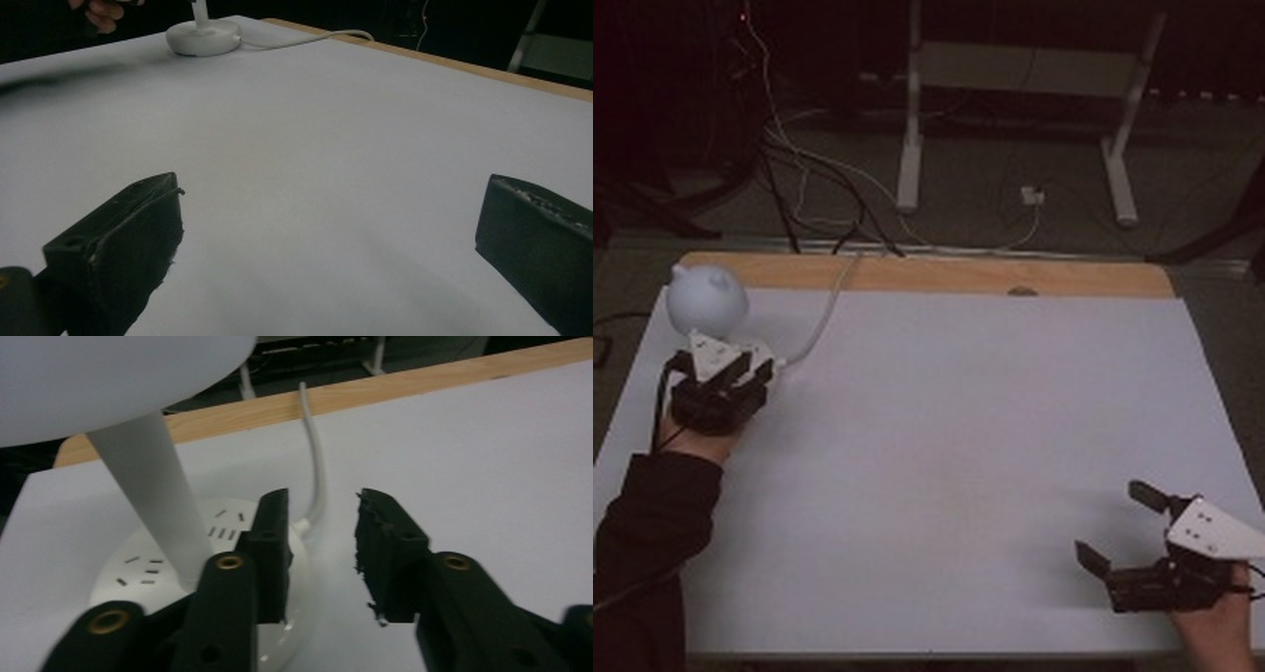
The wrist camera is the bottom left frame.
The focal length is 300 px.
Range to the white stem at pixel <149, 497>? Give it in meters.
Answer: Close to 0.110 m.
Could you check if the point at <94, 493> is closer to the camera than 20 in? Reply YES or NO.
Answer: YES
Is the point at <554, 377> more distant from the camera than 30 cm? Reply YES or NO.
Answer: YES
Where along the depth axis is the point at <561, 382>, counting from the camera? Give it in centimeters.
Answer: I'd say 35.2 cm.
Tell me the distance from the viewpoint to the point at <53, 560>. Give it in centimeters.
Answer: The point at <53, 560> sits about 20.9 cm away.
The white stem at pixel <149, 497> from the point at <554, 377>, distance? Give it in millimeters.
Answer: Roughly 467 mm.
